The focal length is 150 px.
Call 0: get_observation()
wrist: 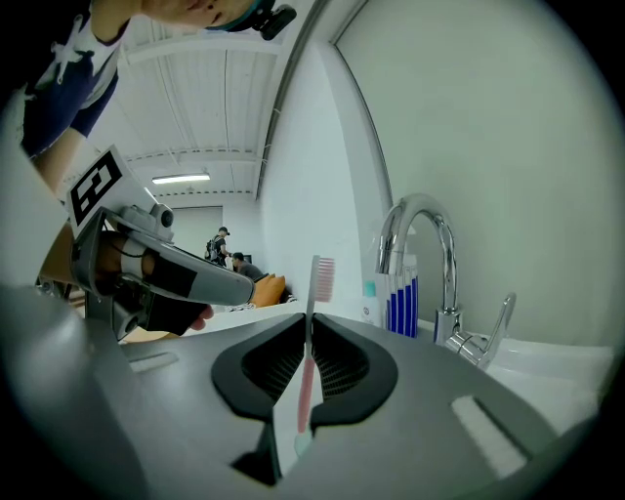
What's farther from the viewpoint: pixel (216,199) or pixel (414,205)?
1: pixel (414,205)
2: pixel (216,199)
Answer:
2
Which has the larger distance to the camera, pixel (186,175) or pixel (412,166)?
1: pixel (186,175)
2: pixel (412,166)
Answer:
1
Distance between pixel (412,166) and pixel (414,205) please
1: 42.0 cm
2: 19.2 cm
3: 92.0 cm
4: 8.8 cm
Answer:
1
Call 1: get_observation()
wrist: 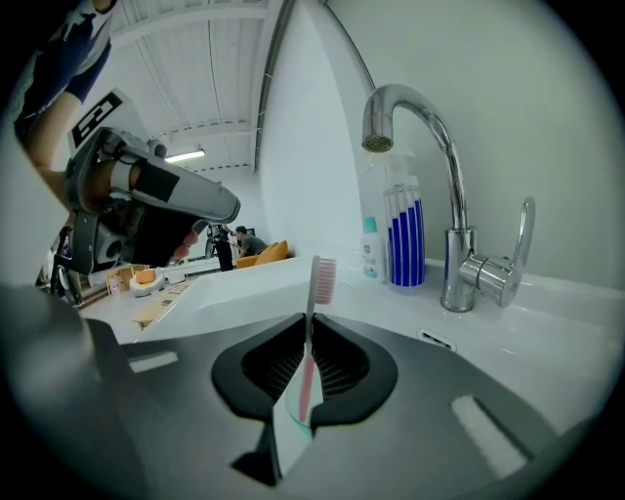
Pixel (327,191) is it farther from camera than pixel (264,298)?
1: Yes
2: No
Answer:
1
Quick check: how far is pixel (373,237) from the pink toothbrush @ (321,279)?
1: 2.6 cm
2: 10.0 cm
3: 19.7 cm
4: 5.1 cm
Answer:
3
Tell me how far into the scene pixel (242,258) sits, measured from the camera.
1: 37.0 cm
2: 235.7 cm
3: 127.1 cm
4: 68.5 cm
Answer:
2
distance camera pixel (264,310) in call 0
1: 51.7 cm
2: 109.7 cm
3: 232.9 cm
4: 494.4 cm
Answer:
1
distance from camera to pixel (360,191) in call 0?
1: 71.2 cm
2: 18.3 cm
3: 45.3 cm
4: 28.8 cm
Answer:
3
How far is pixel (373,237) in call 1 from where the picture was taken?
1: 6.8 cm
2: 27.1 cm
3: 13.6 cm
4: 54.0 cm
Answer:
2
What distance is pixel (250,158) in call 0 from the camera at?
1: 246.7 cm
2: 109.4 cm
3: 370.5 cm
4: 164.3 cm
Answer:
1
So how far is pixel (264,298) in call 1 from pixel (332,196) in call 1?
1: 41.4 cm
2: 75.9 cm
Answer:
1
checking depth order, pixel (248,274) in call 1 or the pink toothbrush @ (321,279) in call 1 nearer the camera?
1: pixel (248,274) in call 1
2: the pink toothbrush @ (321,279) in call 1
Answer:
2
